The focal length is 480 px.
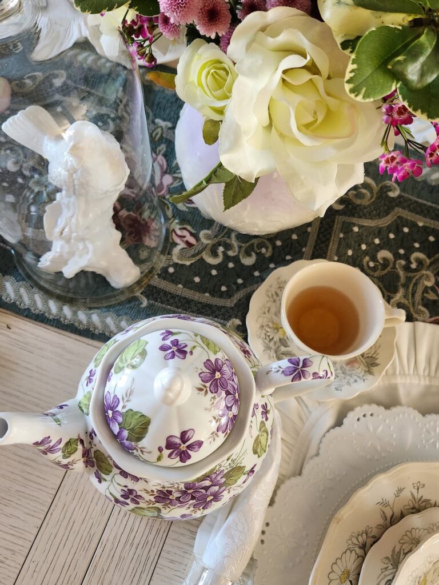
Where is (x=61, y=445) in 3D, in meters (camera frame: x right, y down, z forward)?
(-0.12, 0.12, 0.37)

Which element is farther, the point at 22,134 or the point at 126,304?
the point at 126,304

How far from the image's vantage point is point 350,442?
1.83 feet

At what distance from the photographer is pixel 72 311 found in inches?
24.2

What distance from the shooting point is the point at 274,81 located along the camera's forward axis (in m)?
0.30

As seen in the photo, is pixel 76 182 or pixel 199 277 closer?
pixel 76 182

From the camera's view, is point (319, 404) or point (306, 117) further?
point (319, 404)

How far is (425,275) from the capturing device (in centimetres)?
67

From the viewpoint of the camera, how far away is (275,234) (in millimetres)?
667

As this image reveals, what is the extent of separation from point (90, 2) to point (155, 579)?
0.54 meters

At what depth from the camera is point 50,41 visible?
48cm

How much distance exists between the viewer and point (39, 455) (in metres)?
0.55

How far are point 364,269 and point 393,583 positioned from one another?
0.37 meters

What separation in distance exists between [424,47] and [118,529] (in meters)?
0.53

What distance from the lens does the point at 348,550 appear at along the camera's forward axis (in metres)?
0.50

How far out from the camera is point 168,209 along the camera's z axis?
0.67 m

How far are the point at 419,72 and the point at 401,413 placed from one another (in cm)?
42

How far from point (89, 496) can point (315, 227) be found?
0.45 m

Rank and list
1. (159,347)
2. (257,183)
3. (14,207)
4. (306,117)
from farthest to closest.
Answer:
(14,207) → (257,183) → (159,347) → (306,117)

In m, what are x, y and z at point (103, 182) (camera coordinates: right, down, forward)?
(-0.11, -0.11, 0.47)

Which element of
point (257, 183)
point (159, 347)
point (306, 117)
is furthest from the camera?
point (257, 183)

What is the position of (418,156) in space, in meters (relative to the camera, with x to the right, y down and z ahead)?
(0.29, -0.20, 0.70)

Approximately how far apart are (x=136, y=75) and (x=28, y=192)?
0.18m
